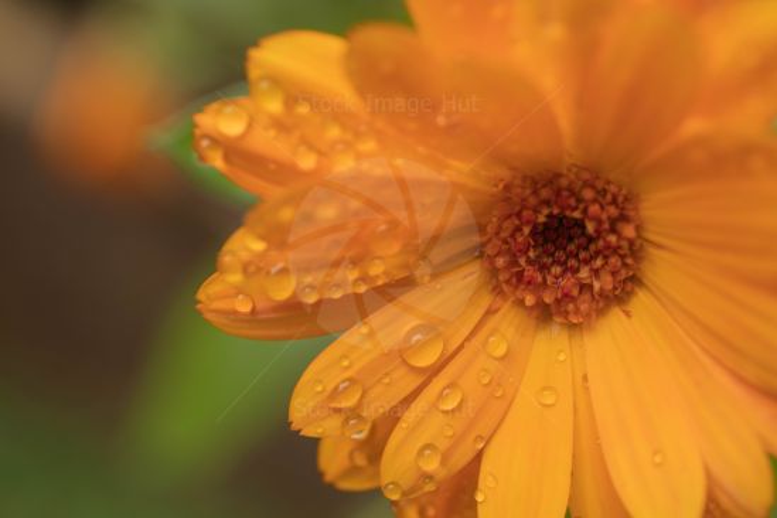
Prompt: Depth reading at the flower petal at pixel (338,249)? [centimeters] No need to be exact.
Response: roughly 12 cm

Prompt: Tell me how far it is between the yellow petal at pixel (453,101) and the flower petal at pixel (338,249). [centimeters] No need to be exact.
Response: roughly 2 cm

